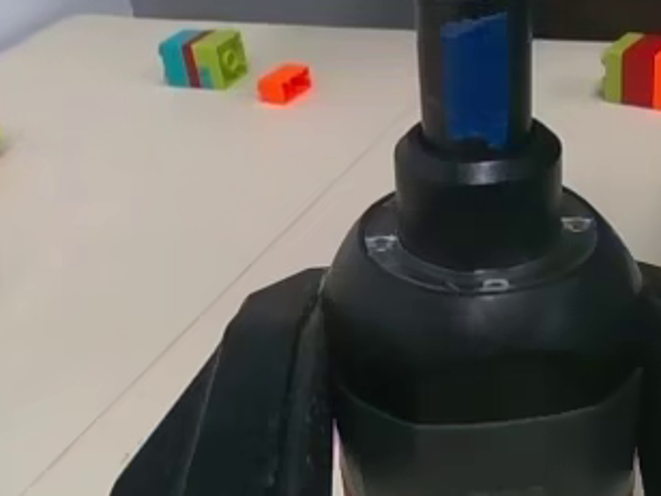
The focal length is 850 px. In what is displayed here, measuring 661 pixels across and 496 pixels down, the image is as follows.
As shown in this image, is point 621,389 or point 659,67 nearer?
point 621,389

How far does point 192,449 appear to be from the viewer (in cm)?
6.8

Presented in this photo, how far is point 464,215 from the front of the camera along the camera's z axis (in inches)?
2.96

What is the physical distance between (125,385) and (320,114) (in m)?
0.24

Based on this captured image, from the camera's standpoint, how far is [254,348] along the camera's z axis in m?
0.08

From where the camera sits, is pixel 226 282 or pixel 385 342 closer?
pixel 385 342

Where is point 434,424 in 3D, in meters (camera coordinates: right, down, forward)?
(0.010, 0.016, 0.077)

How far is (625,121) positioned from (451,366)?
1.298ft

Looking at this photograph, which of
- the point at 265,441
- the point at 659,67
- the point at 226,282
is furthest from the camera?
the point at 659,67

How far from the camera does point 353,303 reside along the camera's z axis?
8.1 centimetres

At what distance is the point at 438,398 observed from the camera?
76 millimetres

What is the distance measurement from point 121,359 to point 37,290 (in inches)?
2.98

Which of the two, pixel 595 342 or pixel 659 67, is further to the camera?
pixel 659 67

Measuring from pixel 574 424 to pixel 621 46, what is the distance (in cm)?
41.1

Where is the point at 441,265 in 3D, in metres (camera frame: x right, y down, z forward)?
(0.010, 0.002, 0.078)

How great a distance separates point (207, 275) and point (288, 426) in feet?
1.01

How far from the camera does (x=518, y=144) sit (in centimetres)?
7.5

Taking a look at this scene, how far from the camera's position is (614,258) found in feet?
0.26

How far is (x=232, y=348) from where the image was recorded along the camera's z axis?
0.256 feet

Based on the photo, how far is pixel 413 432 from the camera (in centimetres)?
7.9

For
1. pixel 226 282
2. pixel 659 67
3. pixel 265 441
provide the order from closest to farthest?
pixel 265 441, pixel 226 282, pixel 659 67

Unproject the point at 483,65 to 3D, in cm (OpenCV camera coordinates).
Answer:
(1.3, -1.6, 7.1)
